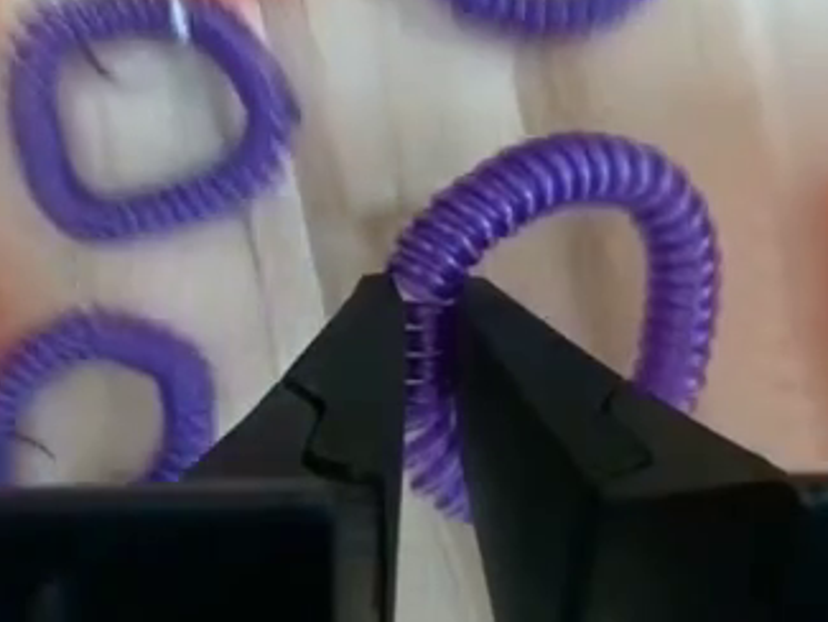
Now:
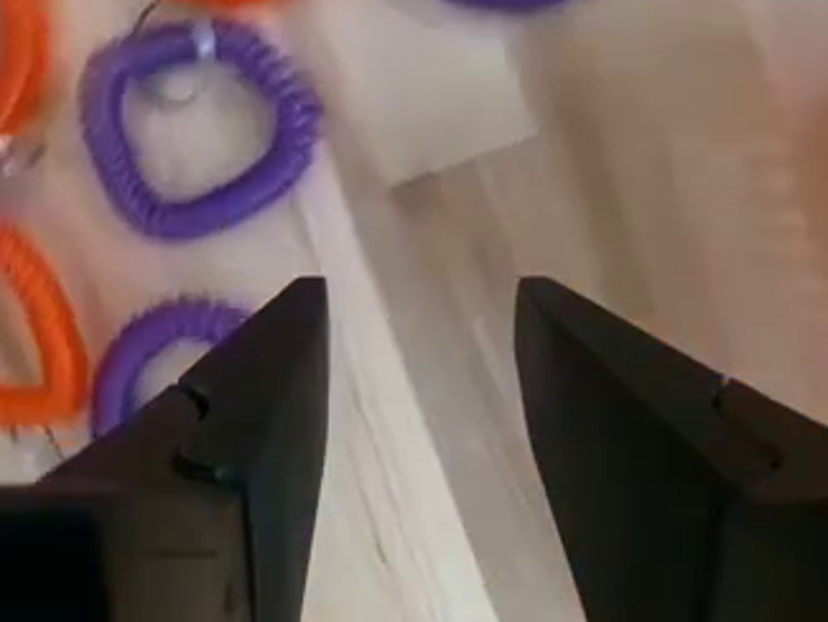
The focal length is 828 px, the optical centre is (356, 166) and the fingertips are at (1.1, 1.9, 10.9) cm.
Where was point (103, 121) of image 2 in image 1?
[32, 88]
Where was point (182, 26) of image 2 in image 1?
out of view
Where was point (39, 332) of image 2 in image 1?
out of view
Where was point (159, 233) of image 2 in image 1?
[79, 231]
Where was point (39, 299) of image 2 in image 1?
out of view
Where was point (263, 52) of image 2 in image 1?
[242, 38]
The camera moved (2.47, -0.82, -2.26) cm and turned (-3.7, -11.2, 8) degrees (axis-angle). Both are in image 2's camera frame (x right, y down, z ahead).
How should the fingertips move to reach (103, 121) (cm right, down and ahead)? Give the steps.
In image 1: (32, 88)
Lens distortion: small
Corrected for the turn = (32, 88) rotated by (3.7, 11.2, -8) degrees = (195, 72)
Parallax in x = 195 − 103 = 92 px
Pixels from centre = 195 − 356 = -161 px
Depth = (focal length × move right − pixels from centre × move ahead) ÷ parallax = (828 × 2.47 − (-161) × (-2.26)) ÷ 92 = (2045.16 − 363.86) ÷ 92 = 1681.3 ÷ 92 = 18.3 cm
Right of the camera = (x − centre x) × depth ÷ focal length = (103 − 356) × 18.3 ÷ 828 = -5.6 cm
Down from the camera = (y − centre y) × depth ÷ focal length = (121 − 166) × 18.3 ÷ 828 = -1.0 cm
Offset = (right, down, depth) − fingertips = (-5.6, -1.0, 18.3) − (1.1, 1.9, 10.9) = (-6.7, -2.9, 7.4) cm
Between the fingers? no
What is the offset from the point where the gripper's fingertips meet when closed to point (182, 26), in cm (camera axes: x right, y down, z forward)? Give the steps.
In image 1: out of view, so can't triangulate
Depth ≈ 17.7 cm
Right of the camera = (x − centre x) × depth ÷ focal length = (182 − 356) × 17.7 ÷ 828 = -3.7 cm
Down from the camera = (y − centre y) × depth ÷ focal length = (26 − 166) × 17.7 ÷ 828 = -3.0 cm
Offset = (right, down, depth) − fingertips = (-3.7, -3.0, 17.7) − (1.1, 1.9, 10.9) = (-4.8, -4.9, 6.8) cm
Between the fingers? no
